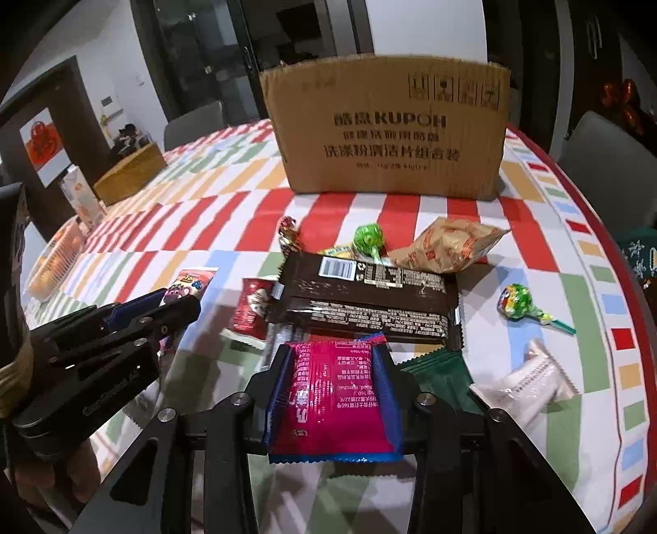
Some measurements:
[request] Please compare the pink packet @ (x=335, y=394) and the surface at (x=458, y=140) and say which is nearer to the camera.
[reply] pink packet @ (x=335, y=394)
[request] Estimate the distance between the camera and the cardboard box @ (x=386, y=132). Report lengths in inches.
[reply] 7.9
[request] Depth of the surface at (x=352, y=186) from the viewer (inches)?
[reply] 10.4
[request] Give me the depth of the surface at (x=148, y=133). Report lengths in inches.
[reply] 57.3
